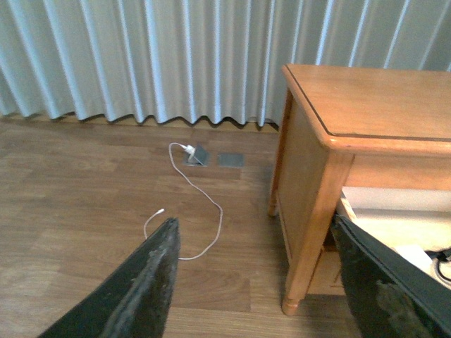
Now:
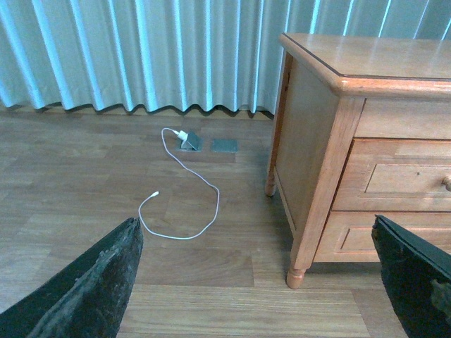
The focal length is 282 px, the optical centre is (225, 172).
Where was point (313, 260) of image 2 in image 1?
[307, 292]
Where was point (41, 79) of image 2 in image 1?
[56, 91]
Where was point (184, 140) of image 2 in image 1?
[191, 154]
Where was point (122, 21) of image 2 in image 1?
[134, 37]
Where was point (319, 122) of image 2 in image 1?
[312, 167]
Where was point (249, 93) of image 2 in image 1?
[257, 106]
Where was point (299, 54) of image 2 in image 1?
[297, 96]
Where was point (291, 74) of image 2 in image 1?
[292, 106]
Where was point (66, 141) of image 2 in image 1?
[78, 152]
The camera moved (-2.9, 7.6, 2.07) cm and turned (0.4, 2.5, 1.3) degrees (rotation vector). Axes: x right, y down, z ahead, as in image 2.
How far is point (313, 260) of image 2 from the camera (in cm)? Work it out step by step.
Same point in image 1: (307, 292)
Lens distortion: small
With the camera's turn undone = (307, 292) rotated by (-0.4, -2.5, -1.3) degrees = (297, 291)
Shift in y = 291 - 260 = 31 px
Pixels from centre = 291 - 172 = 119 px
Depth = (focal length * move down - pixels from centre * move ahead) / shift = (282 * 7.6 - 119 * 2.07) / 31 = (2143.2 - 246.33) / 31 = 1896.87 / 31 = 61.2 cm
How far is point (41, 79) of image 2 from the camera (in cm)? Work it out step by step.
Same point in image 1: (56, 91)
Lens distortion: small
With the camera's turn undone = (56, 91) rotated by (-0.4, -2.5, -1.3) degrees = (37, 95)
Shift in y = 95 - 79 = 16 px
Pixels from centre = 95 - 172 = -77 px
Depth = (focal length * move down - pixels from centre * move ahead) / shift = (282 * 7.6 - (-77) * 2.07) / 16 = (2143.2 - (-159.39)) / 16 = 2302.59 / 16 = 143.9 cm
